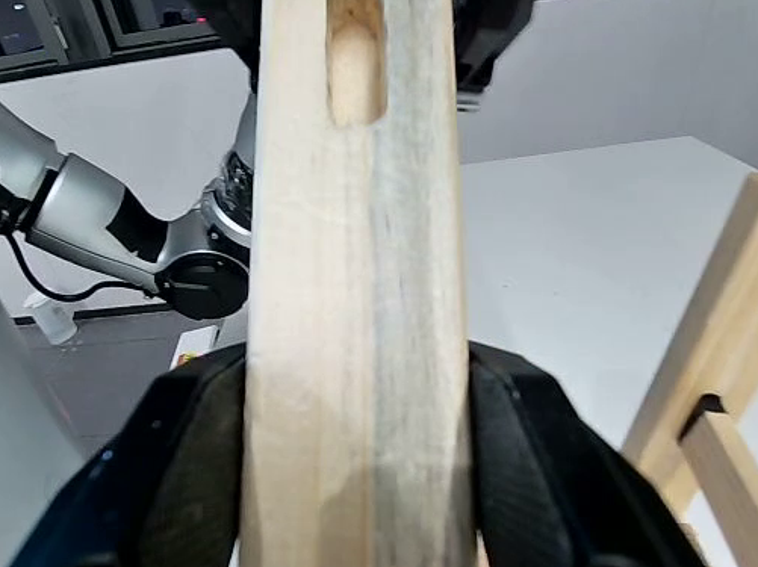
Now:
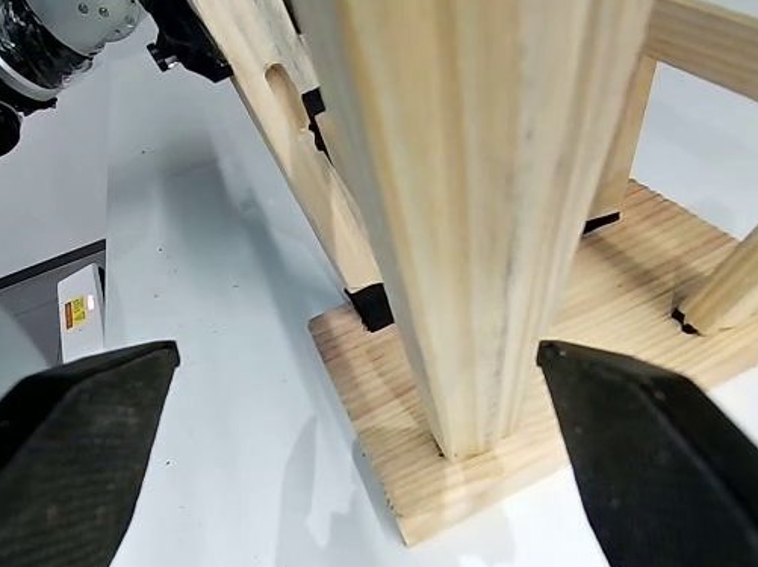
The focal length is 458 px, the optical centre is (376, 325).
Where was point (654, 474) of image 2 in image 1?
on the gripper
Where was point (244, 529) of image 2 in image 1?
out of view
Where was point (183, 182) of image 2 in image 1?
hidden
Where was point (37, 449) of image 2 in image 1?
on the gripper
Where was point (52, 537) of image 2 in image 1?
on the gripper
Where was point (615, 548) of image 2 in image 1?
on the gripper
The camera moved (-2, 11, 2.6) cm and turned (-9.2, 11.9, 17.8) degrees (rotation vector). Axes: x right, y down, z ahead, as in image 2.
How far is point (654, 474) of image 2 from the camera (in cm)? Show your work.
Match in image 1: it moves with the camera, so can't triangulate
Estimated depth ≈ 6.4 cm
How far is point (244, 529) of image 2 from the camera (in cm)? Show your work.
Match in image 1: out of view, so can't triangulate
Estimated depth ≈ 23.2 cm
